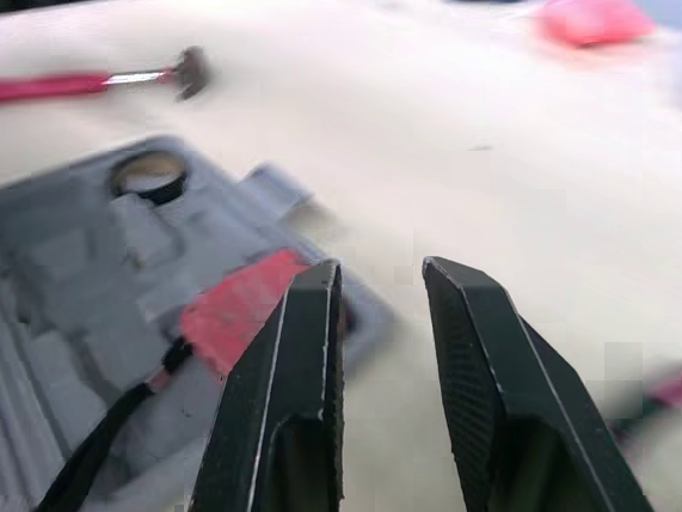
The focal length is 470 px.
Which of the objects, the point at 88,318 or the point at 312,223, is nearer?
the point at 88,318

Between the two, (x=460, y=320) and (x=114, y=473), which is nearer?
(x=460, y=320)

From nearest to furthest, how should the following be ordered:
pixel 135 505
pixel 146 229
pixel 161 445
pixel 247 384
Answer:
1. pixel 247 384
2. pixel 135 505
3. pixel 161 445
4. pixel 146 229

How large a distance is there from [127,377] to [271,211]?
3.75 inches

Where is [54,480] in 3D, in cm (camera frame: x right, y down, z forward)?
(-8.4, 6.6, 13.7)

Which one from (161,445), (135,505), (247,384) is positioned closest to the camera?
(247,384)

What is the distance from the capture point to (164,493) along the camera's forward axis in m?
0.137

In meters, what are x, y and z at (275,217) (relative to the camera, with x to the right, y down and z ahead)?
(-0.031, -0.018, 0.221)

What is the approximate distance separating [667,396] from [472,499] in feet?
0.442

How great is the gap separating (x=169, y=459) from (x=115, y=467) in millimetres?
19

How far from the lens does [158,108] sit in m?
0.351

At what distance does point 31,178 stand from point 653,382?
0.306m

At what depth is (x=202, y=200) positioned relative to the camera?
24.7 cm

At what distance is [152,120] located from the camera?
1.101 feet

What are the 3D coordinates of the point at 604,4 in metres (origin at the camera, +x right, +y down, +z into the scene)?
(0.249, -0.237, 0.431)

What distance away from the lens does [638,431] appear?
15.5 centimetres

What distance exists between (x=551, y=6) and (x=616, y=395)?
43.3 centimetres

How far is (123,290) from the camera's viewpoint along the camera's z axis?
203mm

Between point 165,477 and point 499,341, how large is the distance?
11.7 cm

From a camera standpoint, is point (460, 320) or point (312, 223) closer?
point (460, 320)

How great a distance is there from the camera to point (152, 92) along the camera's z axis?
0.371 metres

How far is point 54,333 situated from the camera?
0.182 metres

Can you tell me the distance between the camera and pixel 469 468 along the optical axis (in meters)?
0.069
